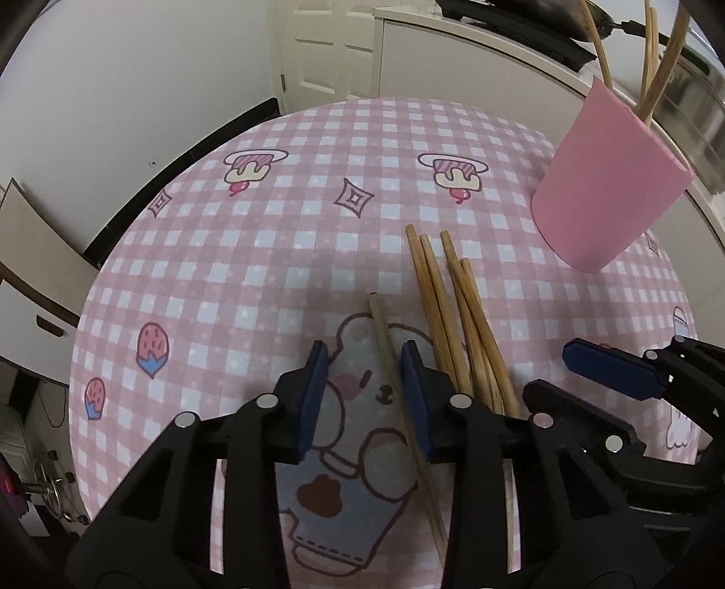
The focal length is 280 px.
### The spot at 184,227: less than 30 centimetres from camera?
yes

### Identify the one closer to the camera: the spot at 143,321 or the spot at 364,182.
the spot at 143,321

### How far does the camera sit from the spot at 425,213? Use cm. Roughly is fine.
about 17 centimetres

### Give the 3D distance separating the spot at 277,449 and the spot at 596,285. Use cm. Roughly is fine.
about 21 centimetres

### The spot at 277,449 closer than 10 centimetres to the lens?
yes

